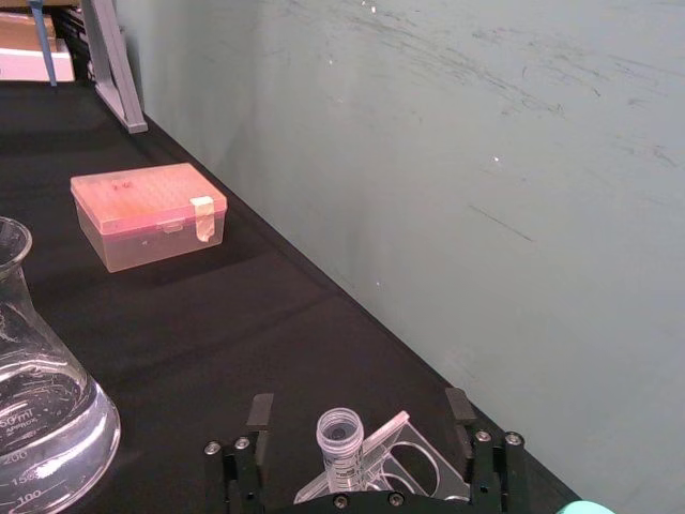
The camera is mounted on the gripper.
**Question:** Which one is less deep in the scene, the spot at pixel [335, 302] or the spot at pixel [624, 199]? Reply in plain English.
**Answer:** Depth-wise, of the spot at pixel [335, 302] and the spot at pixel [624, 199], the nearer is the spot at pixel [335, 302].

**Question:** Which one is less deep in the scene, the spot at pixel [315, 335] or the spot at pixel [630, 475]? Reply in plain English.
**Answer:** Depth-wise, of the spot at pixel [315, 335] and the spot at pixel [630, 475], the nearer is the spot at pixel [315, 335].

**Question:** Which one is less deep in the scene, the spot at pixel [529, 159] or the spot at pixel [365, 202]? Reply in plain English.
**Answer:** Depth-wise, of the spot at pixel [529, 159] and the spot at pixel [365, 202], the nearer is the spot at pixel [529, 159].

